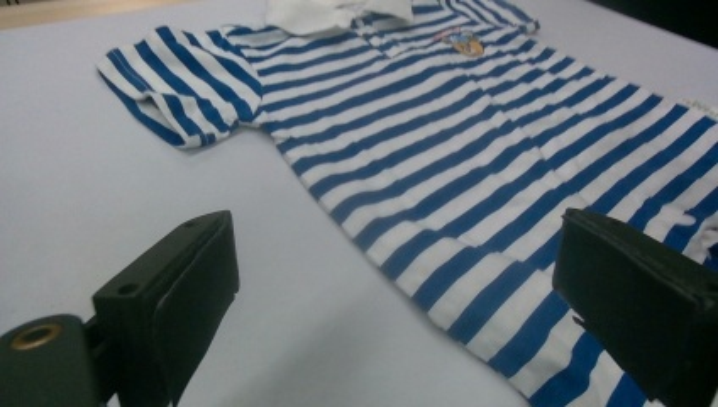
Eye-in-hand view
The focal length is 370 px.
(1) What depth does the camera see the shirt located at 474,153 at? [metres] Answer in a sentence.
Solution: The depth of the shirt located at 474,153 is 0.225 metres.
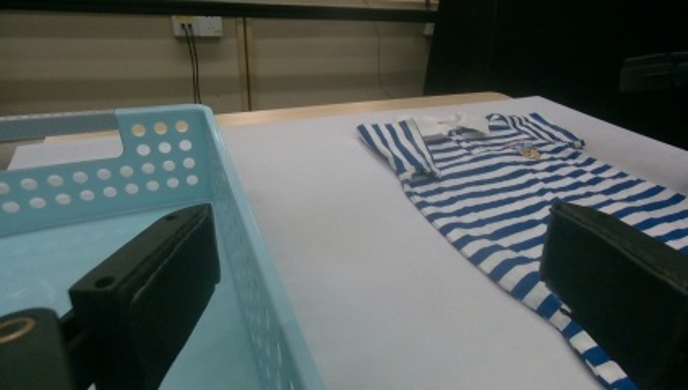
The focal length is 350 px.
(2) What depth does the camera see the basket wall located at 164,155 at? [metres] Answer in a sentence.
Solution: The depth of the basket wall located at 164,155 is 0.275 metres.
